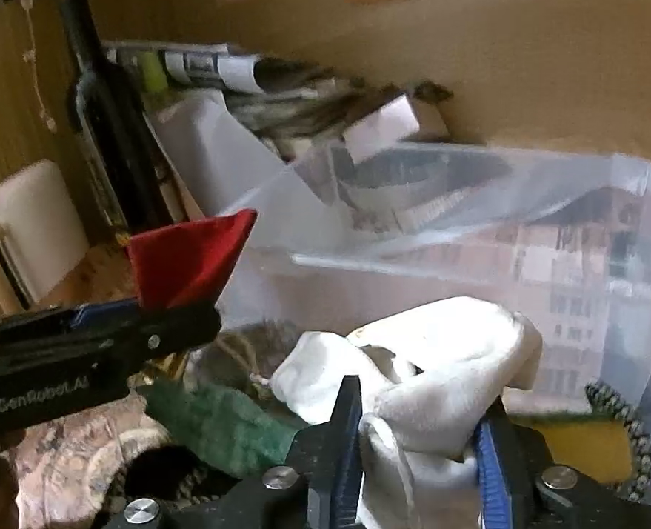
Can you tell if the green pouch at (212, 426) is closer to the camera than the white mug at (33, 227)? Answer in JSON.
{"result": true}
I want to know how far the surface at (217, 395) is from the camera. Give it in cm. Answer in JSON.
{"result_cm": 18.5}
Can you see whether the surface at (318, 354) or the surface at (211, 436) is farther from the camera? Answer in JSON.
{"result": "surface at (211, 436)"}
